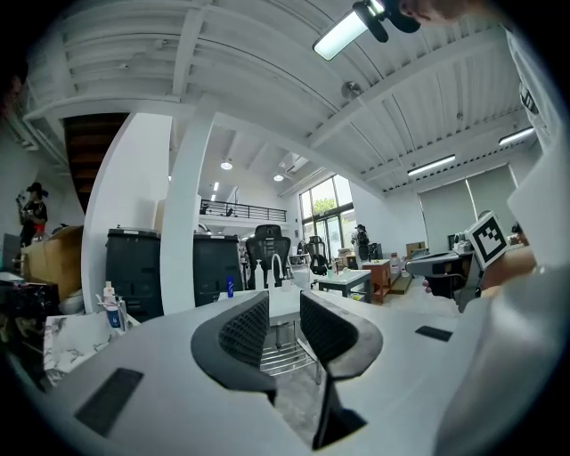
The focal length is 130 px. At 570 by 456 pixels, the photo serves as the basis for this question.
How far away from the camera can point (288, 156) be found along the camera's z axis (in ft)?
19.538

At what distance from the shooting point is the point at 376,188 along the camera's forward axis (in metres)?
3.718

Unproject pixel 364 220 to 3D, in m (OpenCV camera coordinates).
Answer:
(3.096, -0.256, 4.889)

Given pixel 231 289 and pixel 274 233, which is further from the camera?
pixel 274 233

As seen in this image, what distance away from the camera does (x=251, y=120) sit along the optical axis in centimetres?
138.8

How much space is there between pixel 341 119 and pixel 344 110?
140 mm

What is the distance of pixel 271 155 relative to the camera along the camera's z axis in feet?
19.526

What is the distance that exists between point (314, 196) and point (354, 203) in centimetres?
220.0

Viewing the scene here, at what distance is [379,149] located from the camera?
7.228ft

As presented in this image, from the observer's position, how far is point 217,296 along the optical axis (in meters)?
1.125

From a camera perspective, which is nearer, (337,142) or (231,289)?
(231,289)

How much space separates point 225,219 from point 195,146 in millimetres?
5389

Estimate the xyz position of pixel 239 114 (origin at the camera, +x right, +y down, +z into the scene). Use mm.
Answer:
(-567, -1355, 1294)

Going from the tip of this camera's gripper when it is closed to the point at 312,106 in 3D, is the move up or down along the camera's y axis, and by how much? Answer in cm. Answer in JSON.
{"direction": "up", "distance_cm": 165.2}

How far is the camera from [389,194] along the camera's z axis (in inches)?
165.35

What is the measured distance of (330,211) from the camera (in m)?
6.035

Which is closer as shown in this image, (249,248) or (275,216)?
(249,248)

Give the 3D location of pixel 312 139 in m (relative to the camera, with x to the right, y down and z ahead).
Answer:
(0.412, -1.398, 1.911)

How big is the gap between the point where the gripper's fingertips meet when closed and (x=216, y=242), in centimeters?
131.2

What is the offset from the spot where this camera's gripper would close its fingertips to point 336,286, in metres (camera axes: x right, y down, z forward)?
(0.558, 0.622, 1.296)

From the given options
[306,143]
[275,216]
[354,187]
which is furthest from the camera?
[275,216]

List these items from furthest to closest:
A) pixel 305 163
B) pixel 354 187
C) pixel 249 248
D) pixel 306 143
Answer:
pixel 305 163 > pixel 354 187 > pixel 306 143 > pixel 249 248

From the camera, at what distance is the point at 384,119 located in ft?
4.856

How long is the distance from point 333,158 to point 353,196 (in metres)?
3.527

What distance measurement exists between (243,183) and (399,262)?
7.447 meters

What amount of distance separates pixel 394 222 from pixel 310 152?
4.133 meters

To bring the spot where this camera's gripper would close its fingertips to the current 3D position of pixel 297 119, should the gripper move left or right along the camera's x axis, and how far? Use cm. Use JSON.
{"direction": "right", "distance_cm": 14.5}
